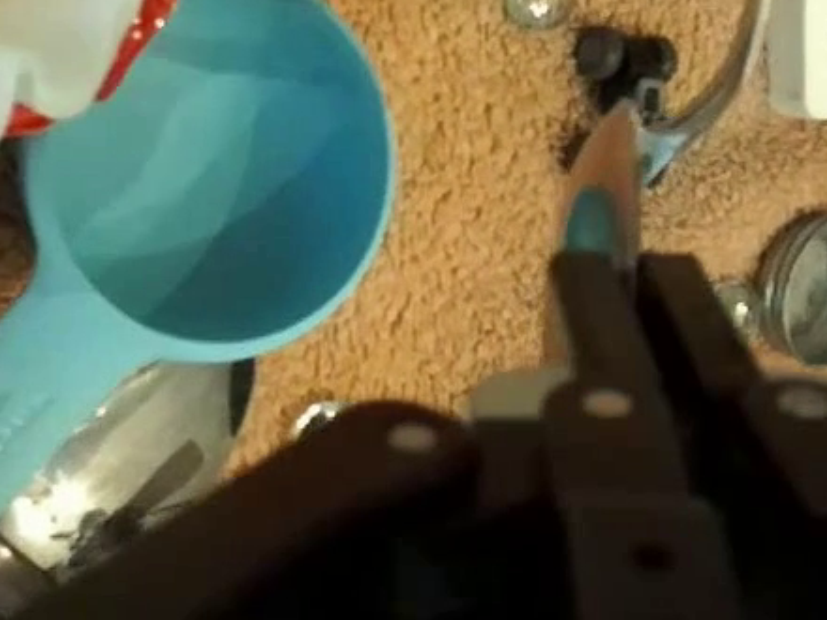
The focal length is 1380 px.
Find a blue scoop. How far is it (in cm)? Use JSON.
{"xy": [211, 185], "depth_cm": 27.6}
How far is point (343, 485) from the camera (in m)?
0.11
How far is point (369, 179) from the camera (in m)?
0.27
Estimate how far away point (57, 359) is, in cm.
22.9
